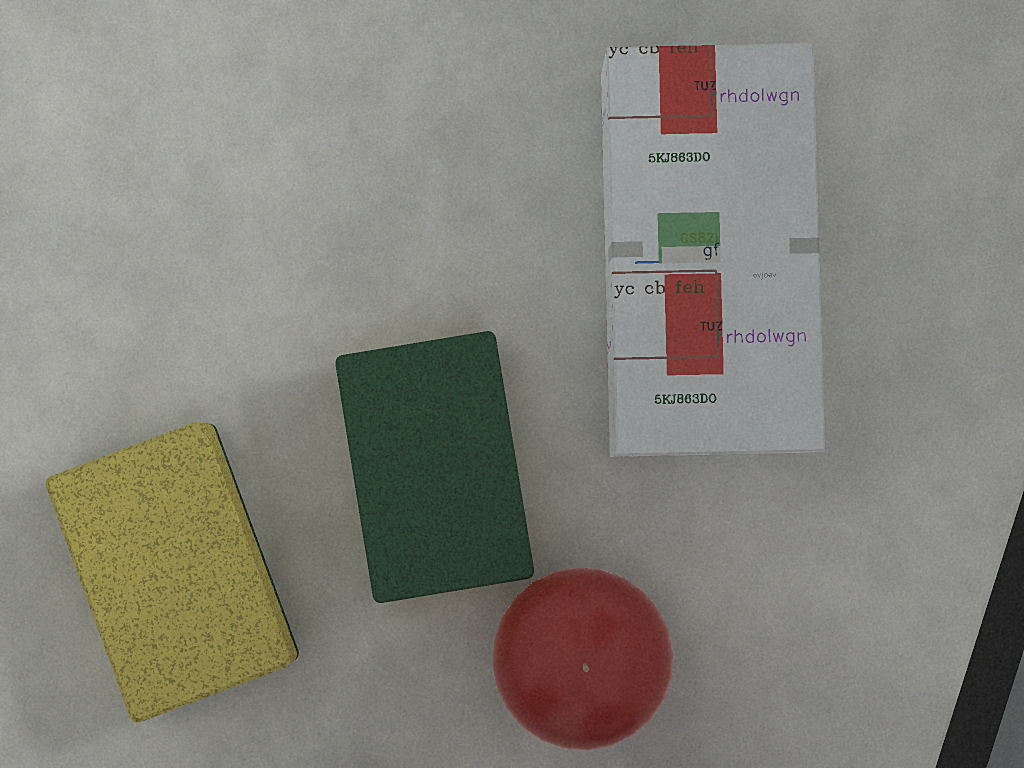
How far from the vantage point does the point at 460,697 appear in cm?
85.3

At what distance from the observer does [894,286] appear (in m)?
0.86

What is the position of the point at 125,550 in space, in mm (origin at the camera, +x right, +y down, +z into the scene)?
(-163, 70, 822)

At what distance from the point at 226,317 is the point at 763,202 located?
0.24m

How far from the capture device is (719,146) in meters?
0.81

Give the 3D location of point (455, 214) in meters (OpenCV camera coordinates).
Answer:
(-0.025, -0.075, 0.864)

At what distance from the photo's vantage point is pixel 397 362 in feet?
2.71

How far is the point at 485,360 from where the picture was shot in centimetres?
82.6

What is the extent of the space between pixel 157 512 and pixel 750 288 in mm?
266

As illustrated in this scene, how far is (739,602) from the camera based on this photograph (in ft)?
2.81

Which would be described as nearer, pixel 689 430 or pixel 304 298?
pixel 689 430

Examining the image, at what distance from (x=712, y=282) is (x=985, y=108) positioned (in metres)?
0.16

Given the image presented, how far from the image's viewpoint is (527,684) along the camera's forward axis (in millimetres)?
791

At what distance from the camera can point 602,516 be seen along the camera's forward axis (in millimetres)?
857

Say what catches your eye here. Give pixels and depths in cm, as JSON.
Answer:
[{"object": "sponge", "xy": [172, 570], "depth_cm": 82.2}]

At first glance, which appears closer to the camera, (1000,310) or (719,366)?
(719,366)

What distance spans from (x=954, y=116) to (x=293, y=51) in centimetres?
29.6
